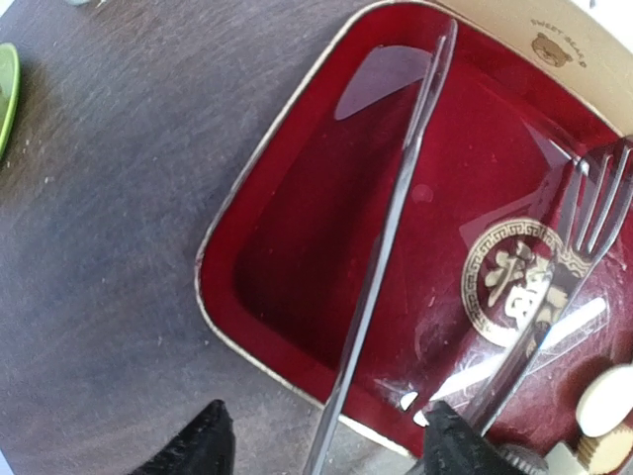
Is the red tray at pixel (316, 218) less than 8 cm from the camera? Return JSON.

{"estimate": false}

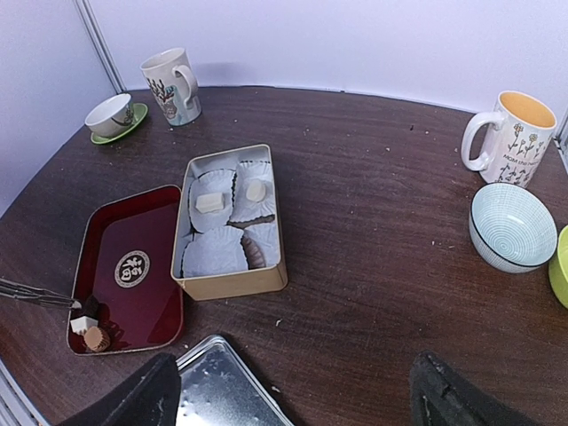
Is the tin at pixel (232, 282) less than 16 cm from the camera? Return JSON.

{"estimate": false}

